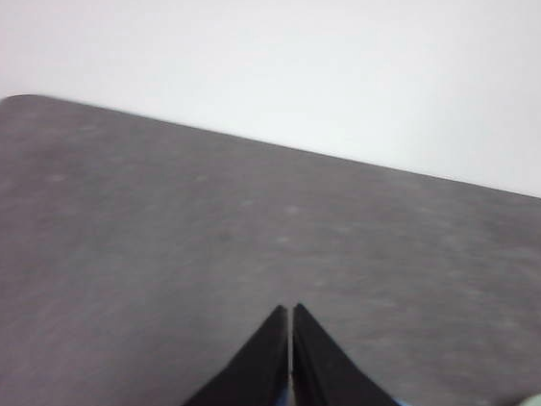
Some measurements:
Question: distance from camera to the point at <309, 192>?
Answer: 66.9cm.

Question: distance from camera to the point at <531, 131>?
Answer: 78.1cm.

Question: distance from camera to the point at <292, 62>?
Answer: 68.8cm.

